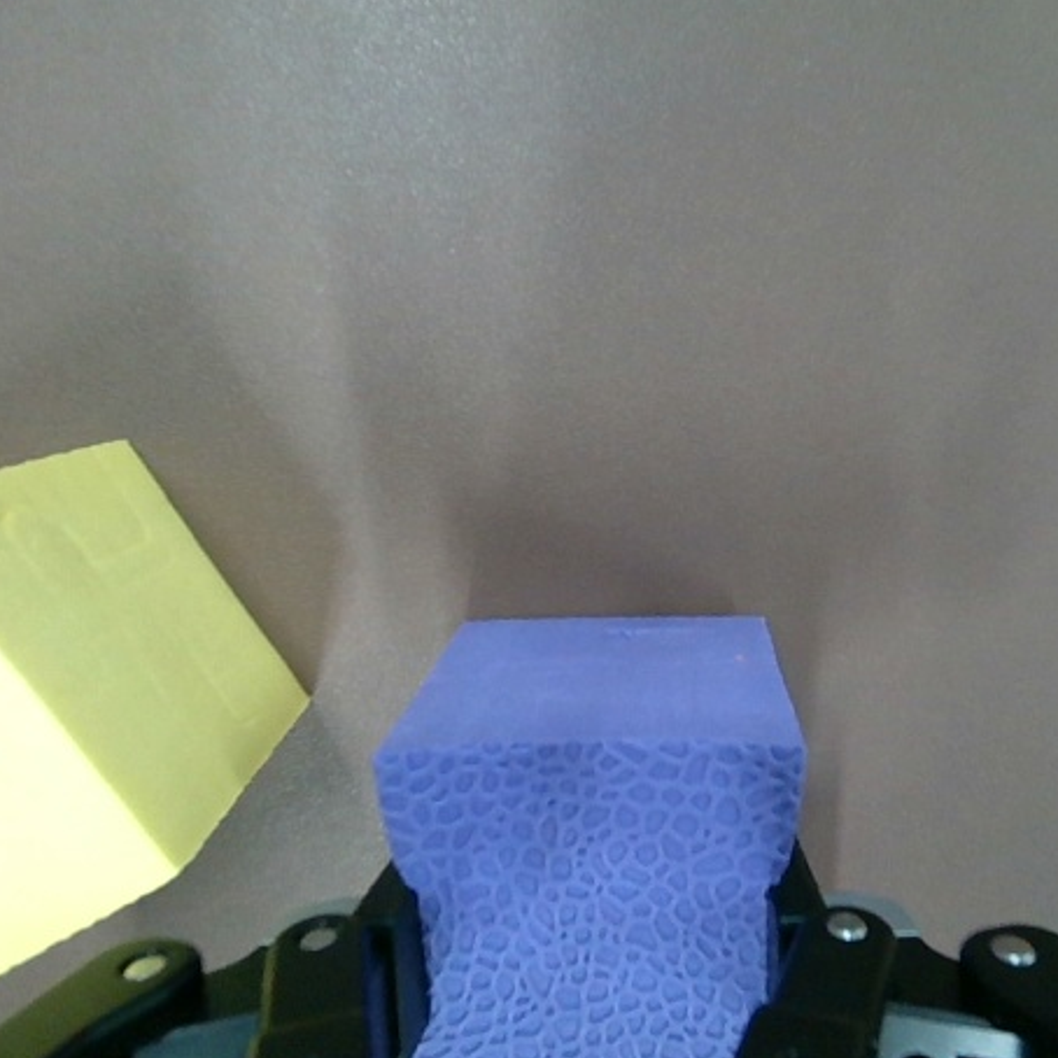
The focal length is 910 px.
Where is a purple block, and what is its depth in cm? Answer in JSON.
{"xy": [590, 779], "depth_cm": 12.0}
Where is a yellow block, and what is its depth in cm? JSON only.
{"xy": [103, 697], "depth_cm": 12.7}
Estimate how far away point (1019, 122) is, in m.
0.164
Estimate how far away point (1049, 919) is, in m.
0.202
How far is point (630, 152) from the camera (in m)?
0.162
